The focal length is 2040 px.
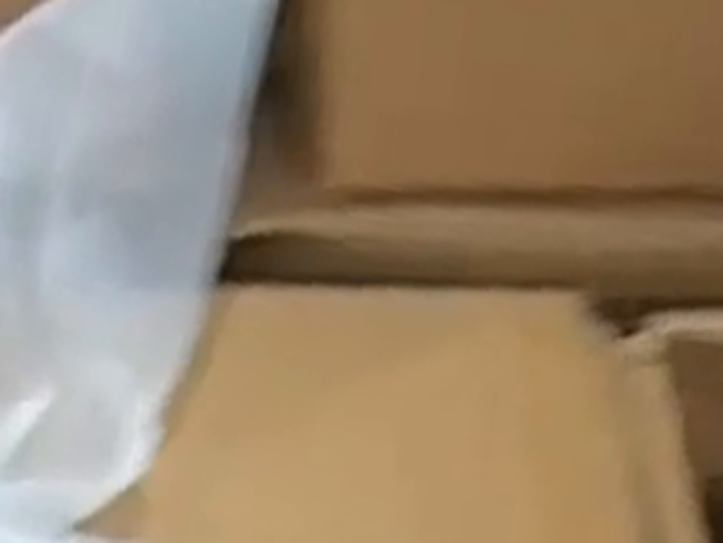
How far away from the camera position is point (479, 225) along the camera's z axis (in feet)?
3.057

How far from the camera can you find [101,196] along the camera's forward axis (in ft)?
2.637

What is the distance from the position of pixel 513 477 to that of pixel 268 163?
18.9 centimetres

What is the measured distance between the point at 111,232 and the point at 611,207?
24.5cm

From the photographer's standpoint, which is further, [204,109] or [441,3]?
[441,3]

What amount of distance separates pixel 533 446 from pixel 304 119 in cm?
18.5

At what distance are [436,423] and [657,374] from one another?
0.367 ft

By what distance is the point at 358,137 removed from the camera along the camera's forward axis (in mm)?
917

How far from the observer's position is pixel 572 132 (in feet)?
3.000

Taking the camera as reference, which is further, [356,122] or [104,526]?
[356,122]

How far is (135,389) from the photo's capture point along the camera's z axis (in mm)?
798

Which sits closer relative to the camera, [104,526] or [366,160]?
[104,526]

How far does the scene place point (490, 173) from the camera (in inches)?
36.30

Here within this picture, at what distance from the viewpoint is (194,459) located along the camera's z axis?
80.1 centimetres

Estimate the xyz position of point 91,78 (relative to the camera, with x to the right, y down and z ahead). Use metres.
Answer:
(-0.107, -0.077, 0.807)

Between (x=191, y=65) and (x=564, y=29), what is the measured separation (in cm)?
18.4

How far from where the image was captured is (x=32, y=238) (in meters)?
0.804

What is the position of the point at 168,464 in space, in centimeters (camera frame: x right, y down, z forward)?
(-7.6, 7.6, 79.6)

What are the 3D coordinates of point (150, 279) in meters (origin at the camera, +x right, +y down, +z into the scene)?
(-0.084, 0.003, 0.804)

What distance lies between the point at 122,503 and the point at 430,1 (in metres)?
0.265

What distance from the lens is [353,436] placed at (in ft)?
2.713
